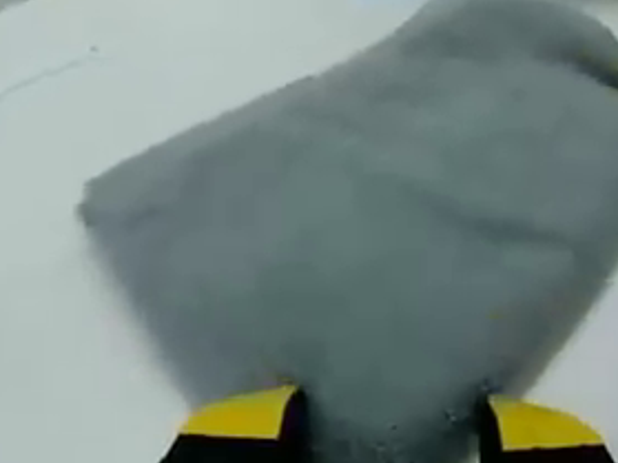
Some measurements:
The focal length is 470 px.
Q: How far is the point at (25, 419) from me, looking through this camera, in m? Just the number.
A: 0.134
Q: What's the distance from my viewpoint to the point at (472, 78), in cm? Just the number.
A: 23.4
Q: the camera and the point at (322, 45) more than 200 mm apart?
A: yes
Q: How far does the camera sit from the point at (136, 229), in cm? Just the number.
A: 19.0
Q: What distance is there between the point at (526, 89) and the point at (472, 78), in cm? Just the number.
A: 3.0
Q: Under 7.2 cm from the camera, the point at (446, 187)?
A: no
